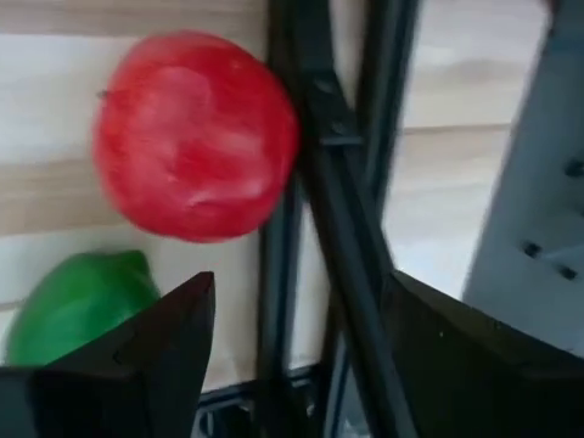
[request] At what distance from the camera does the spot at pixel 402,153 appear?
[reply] 10.3 in or so.
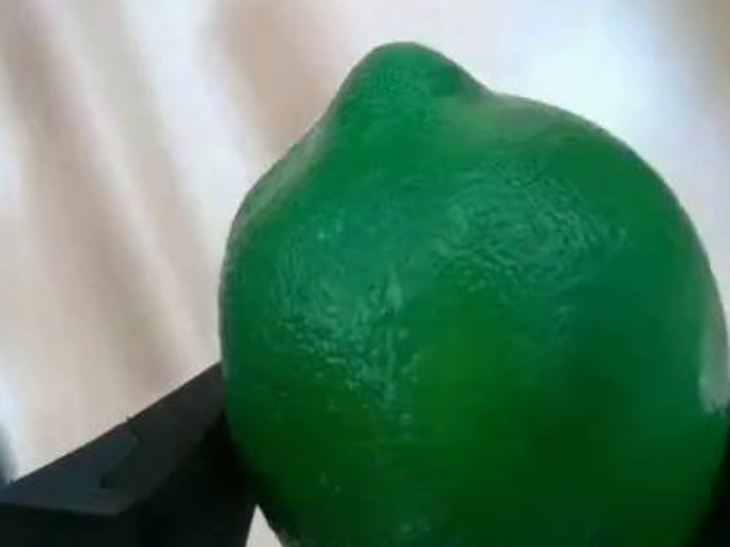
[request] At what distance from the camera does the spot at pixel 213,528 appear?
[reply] 3.0 in or so.
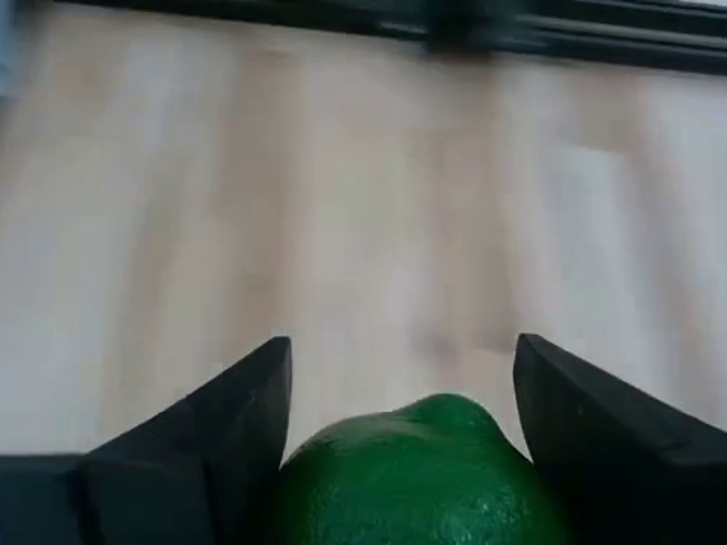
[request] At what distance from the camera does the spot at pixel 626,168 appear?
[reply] 15.4 in or so.
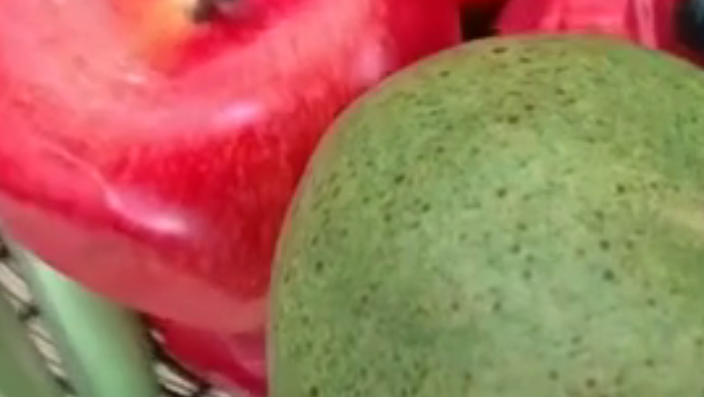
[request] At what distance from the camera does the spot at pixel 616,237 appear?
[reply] 2.8 in or so.
